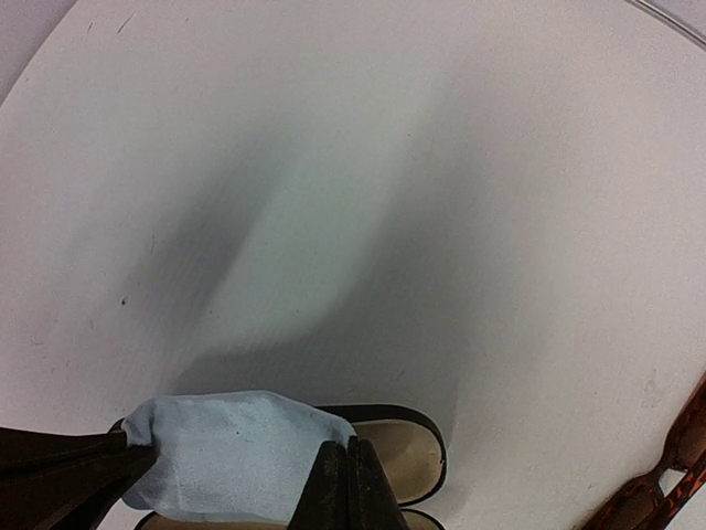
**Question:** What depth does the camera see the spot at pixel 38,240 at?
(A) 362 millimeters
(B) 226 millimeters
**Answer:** (B)

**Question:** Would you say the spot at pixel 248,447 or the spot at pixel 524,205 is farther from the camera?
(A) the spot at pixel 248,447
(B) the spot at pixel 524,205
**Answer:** (B)

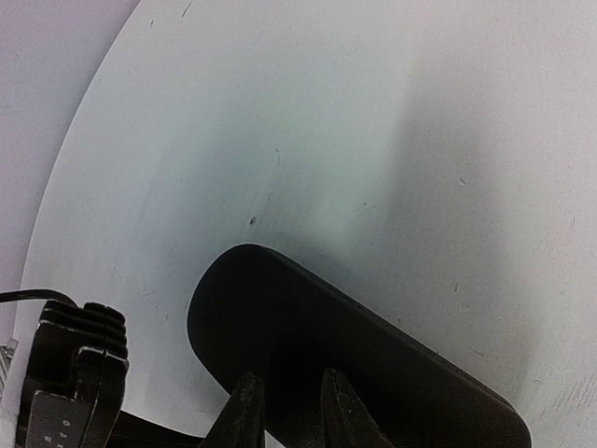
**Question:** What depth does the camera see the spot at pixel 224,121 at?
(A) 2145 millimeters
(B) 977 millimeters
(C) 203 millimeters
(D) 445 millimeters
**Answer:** (C)

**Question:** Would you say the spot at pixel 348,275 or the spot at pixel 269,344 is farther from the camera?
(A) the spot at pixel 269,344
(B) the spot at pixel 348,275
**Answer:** (B)

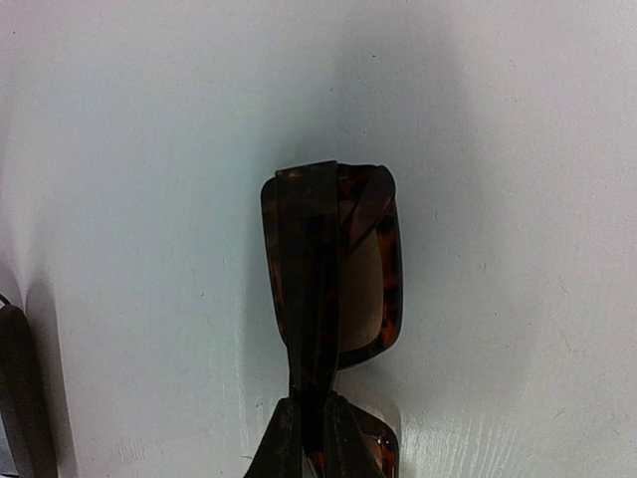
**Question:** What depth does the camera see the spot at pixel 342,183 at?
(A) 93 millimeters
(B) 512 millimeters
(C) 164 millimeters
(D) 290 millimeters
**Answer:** (A)

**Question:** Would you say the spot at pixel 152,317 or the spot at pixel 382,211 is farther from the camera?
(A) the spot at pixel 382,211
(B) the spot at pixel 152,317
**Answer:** (B)

